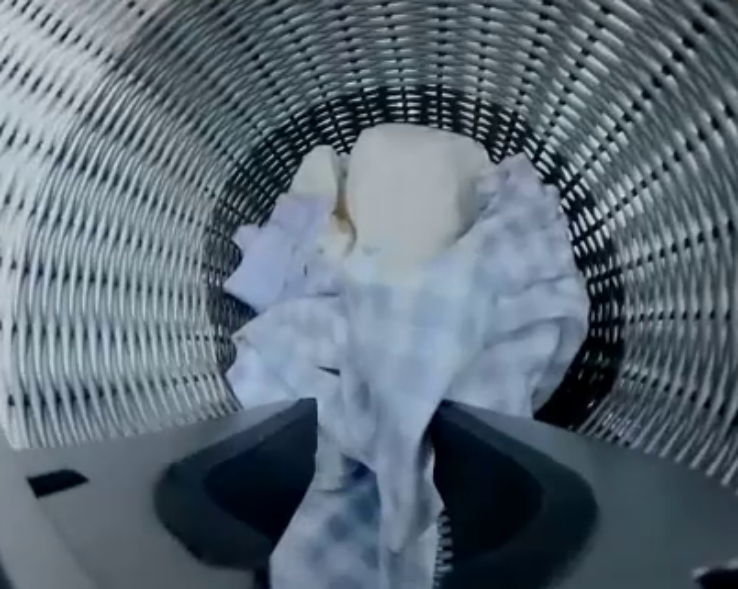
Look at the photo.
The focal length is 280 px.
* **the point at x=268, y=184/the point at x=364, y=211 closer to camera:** the point at x=364, y=211
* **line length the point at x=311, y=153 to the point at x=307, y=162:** 0.9cm
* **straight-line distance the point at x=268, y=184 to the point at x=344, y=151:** 8.4cm
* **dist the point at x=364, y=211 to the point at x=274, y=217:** 9.6cm
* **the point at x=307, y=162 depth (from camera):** 24.0cm
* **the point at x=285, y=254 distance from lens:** 24.1cm
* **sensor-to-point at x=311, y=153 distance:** 23.6cm
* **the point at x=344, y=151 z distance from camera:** 25.1cm
